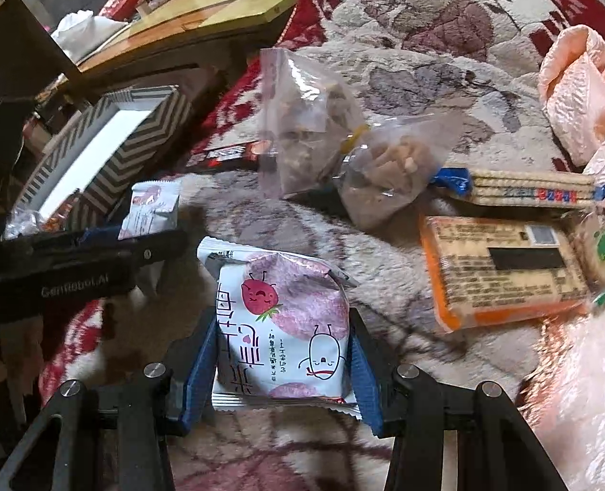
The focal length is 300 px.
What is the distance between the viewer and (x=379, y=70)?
248 millimetres

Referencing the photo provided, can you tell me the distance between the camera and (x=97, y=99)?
1.495ft

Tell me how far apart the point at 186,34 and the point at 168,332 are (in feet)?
2.006

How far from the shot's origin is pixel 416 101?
0.225 metres

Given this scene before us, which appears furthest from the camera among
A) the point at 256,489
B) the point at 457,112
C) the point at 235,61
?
the point at 235,61

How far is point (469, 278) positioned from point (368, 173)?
7.0 cm

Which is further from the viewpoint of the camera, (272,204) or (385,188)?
(272,204)

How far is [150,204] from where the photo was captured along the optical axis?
0.184m

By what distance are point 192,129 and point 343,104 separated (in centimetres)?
21.7

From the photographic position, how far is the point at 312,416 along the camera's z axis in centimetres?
13.5

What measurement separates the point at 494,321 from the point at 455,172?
0.078 m

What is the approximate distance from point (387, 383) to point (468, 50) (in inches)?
14.32

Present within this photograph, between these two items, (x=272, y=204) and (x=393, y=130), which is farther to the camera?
(x=272, y=204)

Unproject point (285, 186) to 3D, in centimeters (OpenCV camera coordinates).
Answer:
(-1.0, -3.8, 18.5)

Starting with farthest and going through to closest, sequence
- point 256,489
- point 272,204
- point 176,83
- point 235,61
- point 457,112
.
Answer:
point 235,61 → point 176,83 → point 457,112 → point 272,204 → point 256,489

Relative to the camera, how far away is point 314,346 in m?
0.098

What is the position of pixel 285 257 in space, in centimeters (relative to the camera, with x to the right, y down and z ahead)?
(-0.6, 0.4, 10.3)

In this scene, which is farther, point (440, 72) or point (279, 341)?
point (440, 72)

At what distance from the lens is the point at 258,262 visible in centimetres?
10.2

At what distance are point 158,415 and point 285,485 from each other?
11.0 cm

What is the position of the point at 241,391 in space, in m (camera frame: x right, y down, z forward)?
(-0.022, 0.055, 0.099)

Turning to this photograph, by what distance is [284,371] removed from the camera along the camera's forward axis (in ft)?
0.320

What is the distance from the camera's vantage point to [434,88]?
229mm
